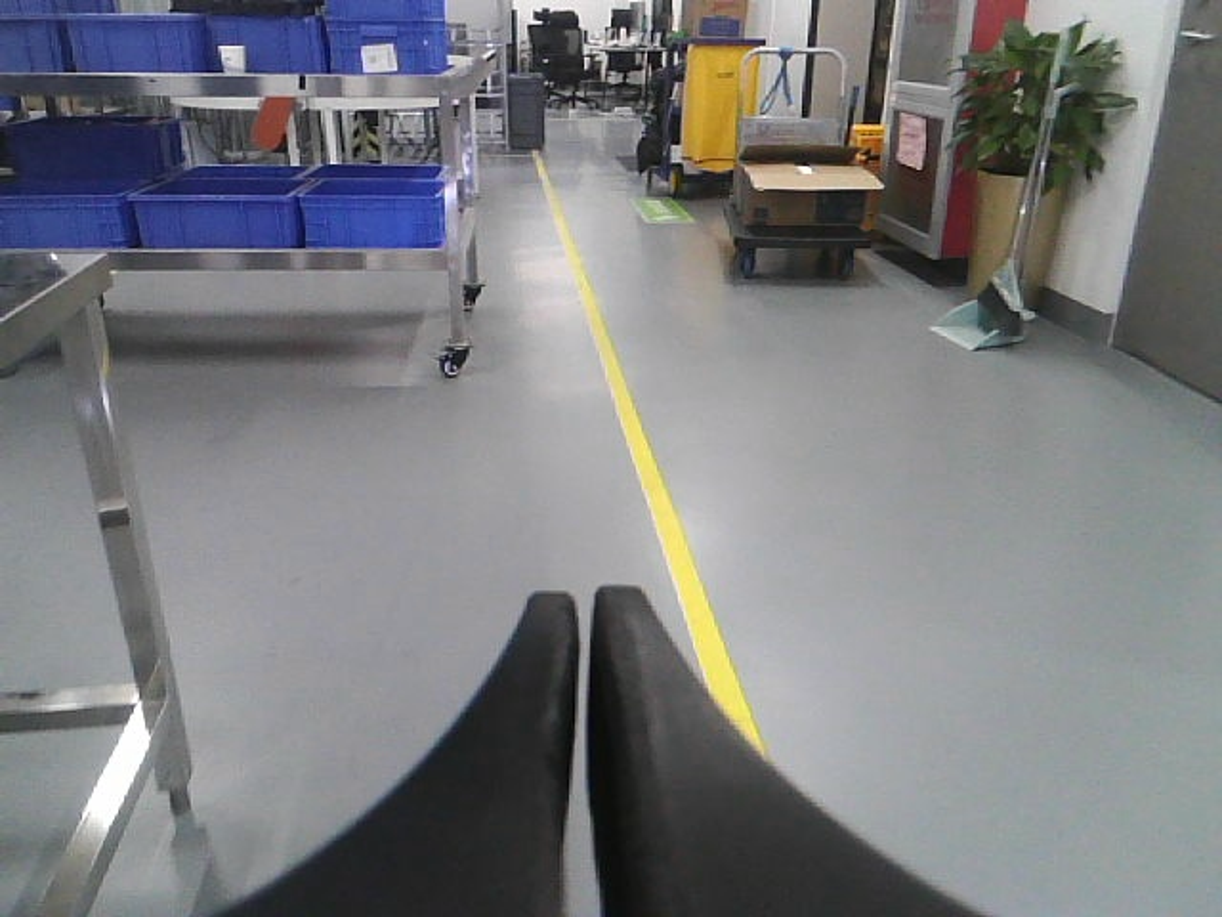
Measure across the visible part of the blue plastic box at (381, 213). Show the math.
Physical span ≈ 42.6 cm
Edge pixels: (302, 213), (443, 213)
Apparent span = 443 - 302 = 141 px
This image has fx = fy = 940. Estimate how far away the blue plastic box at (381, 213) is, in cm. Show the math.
Depth = focal length * physical span / apparent span = 940 * 42.6 / 141 = 284.0 cm
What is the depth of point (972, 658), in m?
1.69
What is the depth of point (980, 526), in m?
2.14
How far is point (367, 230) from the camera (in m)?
2.90
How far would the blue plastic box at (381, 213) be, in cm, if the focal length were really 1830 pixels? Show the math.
Depth = focal length * physical span / apparent span = 1830 * 42.6 / 141 = 552.9 cm
